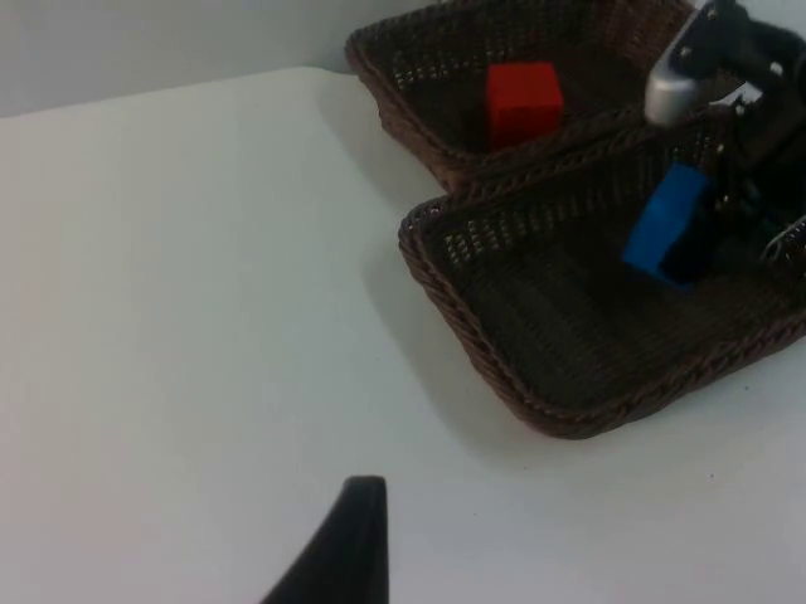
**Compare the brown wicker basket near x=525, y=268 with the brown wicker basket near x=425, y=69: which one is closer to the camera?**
The brown wicker basket near x=525, y=268.

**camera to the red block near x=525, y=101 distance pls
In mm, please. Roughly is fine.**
569 millimeters.

